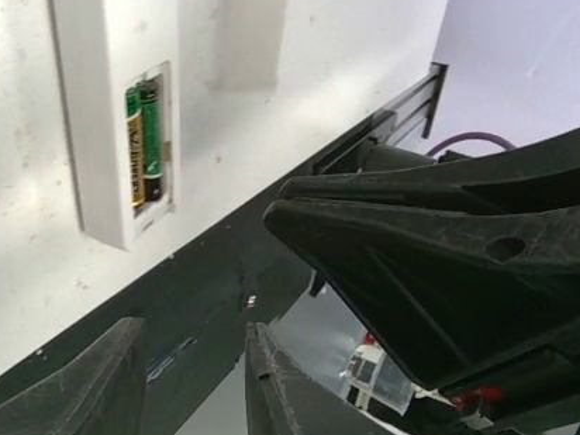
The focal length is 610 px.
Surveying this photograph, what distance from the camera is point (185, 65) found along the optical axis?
0.795ft

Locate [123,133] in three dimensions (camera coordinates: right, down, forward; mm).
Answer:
(-51, -26, 184)

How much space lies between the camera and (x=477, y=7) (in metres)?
0.735

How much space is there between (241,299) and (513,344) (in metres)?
0.232

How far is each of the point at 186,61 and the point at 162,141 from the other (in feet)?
0.159

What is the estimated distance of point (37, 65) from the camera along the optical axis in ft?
0.557

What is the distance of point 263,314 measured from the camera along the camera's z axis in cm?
44.0

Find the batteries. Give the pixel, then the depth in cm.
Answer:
(144, 148), 20.1 cm

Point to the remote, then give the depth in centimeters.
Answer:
[95, 71], 17.1 centimeters

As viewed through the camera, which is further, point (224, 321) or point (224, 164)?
point (224, 321)

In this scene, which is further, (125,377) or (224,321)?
(224,321)

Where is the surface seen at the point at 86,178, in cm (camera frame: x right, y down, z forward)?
(-6.7, -1.3, 19.4)

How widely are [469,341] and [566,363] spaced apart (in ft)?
0.088

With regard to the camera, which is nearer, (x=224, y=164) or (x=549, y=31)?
(x=224, y=164)

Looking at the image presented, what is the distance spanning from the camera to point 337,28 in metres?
0.389

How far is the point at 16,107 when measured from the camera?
0.167m

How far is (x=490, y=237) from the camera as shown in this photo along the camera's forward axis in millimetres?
165

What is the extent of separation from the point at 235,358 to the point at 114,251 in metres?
0.201

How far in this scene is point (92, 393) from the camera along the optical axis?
90mm

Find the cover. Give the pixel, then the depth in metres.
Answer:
[258, 9], 0.286 metres
